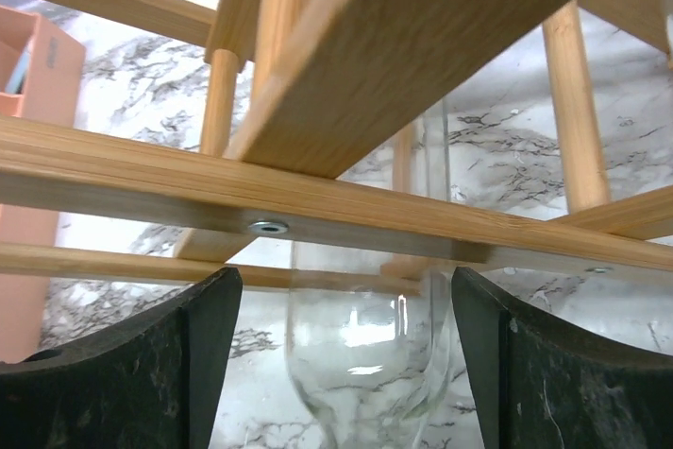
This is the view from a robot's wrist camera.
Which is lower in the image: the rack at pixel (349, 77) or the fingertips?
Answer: the fingertips
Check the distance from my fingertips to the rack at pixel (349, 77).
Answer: 10.3 centimetres
